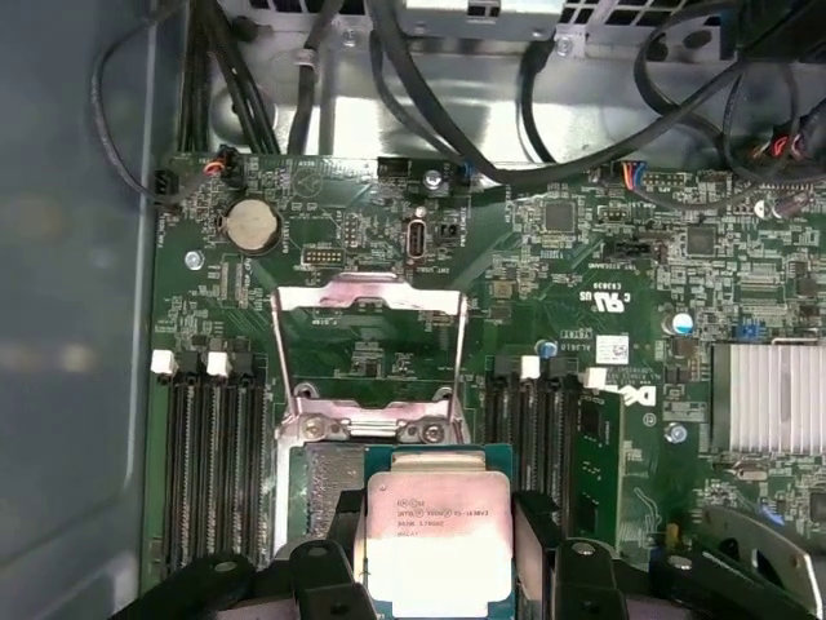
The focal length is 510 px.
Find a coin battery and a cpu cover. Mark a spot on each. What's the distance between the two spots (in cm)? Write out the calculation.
Coin battery: pixel (248, 226), depth: about 20.0 cm
Cpu cover: pixel (369, 289), depth: about 20.2 cm
Gap across the image: about 5.3 cm
Depth gap = 20.2 - 20.0 = 0.2 cm
Total distance = sqrt(gap across the image^2 + depth gap^2) = sqrt(5.3^2 + 0.2^2) = 5.3 cm
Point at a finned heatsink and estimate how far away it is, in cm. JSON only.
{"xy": [768, 394], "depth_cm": 19.7}
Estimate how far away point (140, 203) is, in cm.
19.7
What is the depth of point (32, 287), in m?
0.142
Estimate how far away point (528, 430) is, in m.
0.200
